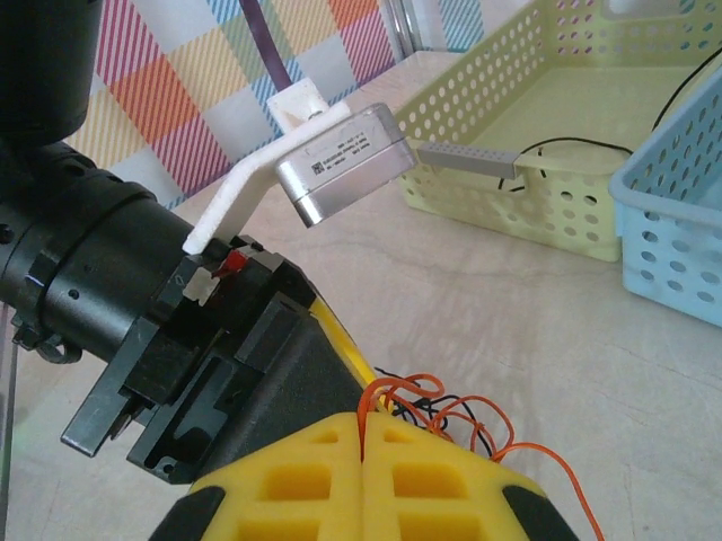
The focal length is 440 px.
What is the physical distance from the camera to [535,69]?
49.3 cm

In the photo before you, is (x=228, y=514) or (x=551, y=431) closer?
(x=228, y=514)

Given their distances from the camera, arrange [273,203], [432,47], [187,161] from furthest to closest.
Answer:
[432,47], [187,161], [273,203]

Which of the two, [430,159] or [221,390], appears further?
[430,159]

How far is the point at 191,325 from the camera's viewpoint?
0.426 feet

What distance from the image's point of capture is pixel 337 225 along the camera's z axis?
0.442 m

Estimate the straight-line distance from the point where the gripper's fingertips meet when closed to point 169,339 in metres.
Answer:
0.058

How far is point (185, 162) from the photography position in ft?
2.185

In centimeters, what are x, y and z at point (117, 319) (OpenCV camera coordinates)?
(-7.2, 1.4, 13.4)

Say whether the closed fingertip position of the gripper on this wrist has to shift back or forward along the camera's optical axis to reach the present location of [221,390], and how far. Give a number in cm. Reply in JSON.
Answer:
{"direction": "forward", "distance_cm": 3.2}

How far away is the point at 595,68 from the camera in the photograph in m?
0.473

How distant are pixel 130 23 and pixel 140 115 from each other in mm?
113

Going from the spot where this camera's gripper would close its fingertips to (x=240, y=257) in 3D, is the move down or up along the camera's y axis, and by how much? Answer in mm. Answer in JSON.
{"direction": "up", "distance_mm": 40}

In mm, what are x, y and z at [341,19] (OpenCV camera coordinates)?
(-23, -405, 706)

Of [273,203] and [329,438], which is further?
[273,203]

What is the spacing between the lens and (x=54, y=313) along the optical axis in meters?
0.135

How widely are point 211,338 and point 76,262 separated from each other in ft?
0.159

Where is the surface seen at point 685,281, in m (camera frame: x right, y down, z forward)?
(0.173, 0.005, 0.230)

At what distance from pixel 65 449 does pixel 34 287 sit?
294 mm

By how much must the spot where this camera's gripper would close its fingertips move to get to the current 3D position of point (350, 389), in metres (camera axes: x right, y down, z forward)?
(-0.003, -0.002, 0.030)

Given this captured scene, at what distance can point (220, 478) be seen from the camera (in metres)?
0.067

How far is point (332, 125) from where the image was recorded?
13.3cm

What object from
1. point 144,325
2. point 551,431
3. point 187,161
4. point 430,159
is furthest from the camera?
point 187,161

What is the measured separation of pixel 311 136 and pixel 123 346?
0.078 m

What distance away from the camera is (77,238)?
0.439 feet

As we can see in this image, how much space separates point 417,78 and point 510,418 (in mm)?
541

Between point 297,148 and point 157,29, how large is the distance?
22.87 inches
